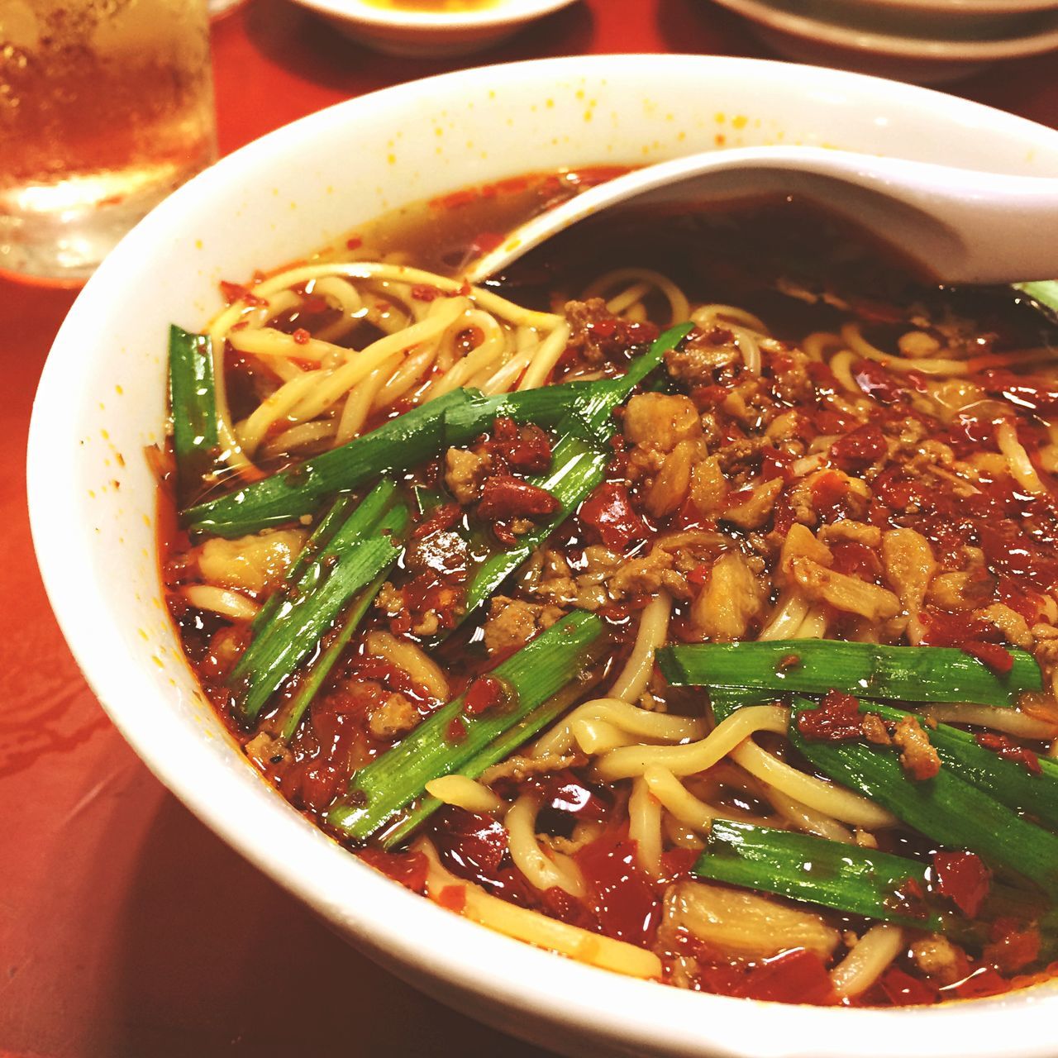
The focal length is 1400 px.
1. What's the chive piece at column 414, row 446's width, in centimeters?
0.7 cm
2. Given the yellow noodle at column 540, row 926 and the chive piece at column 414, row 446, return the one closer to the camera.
the yellow noodle
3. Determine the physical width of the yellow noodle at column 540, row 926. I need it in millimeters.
4 mm
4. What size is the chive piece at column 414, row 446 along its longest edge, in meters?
0.078 m
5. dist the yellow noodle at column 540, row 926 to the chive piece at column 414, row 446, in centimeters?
7.3 cm
